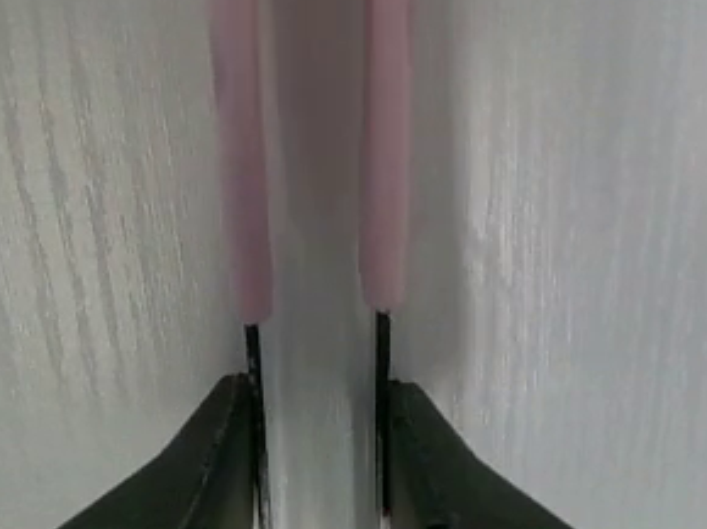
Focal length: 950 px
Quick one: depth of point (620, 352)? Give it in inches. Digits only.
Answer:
6
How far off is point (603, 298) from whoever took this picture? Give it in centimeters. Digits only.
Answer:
14
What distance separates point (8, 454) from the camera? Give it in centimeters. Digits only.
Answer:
15
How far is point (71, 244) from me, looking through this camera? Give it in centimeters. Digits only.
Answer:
14
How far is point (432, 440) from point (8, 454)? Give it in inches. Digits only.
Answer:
3
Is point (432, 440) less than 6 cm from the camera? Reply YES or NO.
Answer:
NO
